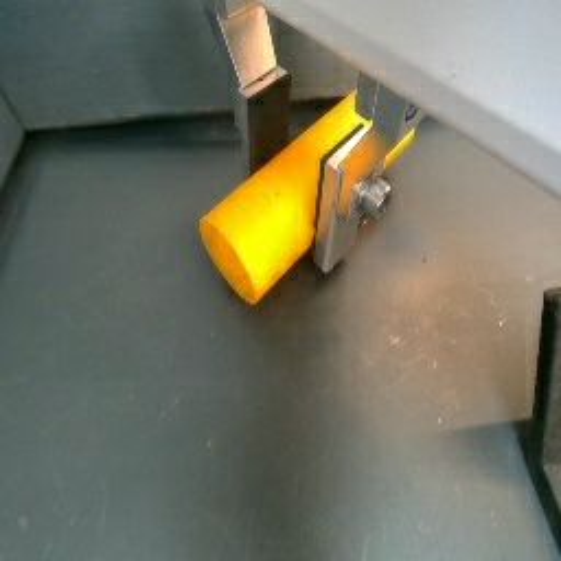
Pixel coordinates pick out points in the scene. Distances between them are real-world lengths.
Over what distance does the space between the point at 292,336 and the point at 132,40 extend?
0.144 m

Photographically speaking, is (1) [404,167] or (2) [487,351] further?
(1) [404,167]

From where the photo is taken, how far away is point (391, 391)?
12.3cm

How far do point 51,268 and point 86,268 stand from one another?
0.016 metres

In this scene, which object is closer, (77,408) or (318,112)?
(77,408)

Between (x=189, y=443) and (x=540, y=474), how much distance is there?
112mm

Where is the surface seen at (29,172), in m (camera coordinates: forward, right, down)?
(0.178, -0.128, -0.044)

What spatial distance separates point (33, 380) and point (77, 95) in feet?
0.381

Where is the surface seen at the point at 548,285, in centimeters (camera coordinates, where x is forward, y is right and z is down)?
(14.3, 11.6, 0.1)

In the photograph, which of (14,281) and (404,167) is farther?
(404,167)

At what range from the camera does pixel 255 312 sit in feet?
0.454

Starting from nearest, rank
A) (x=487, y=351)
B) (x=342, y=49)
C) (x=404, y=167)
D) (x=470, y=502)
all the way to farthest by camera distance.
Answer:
(x=342, y=49) < (x=470, y=502) < (x=487, y=351) < (x=404, y=167)

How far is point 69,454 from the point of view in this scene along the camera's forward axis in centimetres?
11.4

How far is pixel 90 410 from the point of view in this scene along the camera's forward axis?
0.395 ft

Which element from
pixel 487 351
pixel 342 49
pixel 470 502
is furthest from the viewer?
pixel 487 351

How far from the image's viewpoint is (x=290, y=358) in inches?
5.09

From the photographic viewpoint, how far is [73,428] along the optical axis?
0.118m

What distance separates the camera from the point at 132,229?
16.0cm

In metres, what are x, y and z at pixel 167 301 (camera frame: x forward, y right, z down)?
(0.141, -0.044, 0.006)

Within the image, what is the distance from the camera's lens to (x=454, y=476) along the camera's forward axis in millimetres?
110

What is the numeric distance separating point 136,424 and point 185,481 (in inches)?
0.93

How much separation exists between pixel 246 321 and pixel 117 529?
0.067 m

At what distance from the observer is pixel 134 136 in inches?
7.52
